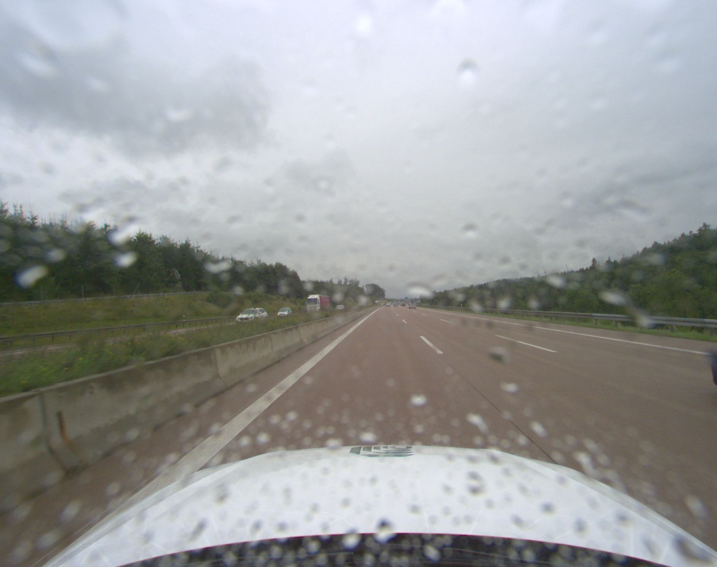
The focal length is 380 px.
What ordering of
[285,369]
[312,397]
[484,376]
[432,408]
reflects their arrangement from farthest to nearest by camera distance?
[285,369]
[484,376]
[312,397]
[432,408]

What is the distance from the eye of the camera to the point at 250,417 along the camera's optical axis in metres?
5.17

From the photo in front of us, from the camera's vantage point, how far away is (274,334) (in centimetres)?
1080

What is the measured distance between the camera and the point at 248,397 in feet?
21.0

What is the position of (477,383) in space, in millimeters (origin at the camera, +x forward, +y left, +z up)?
(7053, -2279, -1866)

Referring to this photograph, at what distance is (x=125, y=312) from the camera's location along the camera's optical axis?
41.6 meters

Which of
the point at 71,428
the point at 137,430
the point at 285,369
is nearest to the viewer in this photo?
the point at 71,428

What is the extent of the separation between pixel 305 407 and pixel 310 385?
1.56 metres

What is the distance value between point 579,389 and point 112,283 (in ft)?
203

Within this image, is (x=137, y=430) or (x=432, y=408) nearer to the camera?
(x=137, y=430)

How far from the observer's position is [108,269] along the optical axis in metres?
51.1

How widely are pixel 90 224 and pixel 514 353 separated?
5585 centimetres

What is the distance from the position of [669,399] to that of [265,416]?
5986 mm

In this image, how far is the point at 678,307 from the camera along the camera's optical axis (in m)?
52.6

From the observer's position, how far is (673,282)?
44496 millimetres

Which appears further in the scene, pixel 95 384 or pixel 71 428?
pixel 95 384

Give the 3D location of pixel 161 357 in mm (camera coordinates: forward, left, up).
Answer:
(5652, 2835, -1071)

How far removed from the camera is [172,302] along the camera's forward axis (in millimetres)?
54116

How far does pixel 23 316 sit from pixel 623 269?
89.7m

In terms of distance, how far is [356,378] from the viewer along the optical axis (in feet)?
25.0

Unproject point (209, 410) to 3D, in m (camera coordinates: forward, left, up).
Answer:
(5.58, 2.14, -1.83)

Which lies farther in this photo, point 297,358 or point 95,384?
point 297,358

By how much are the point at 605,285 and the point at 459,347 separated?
63.8 meters
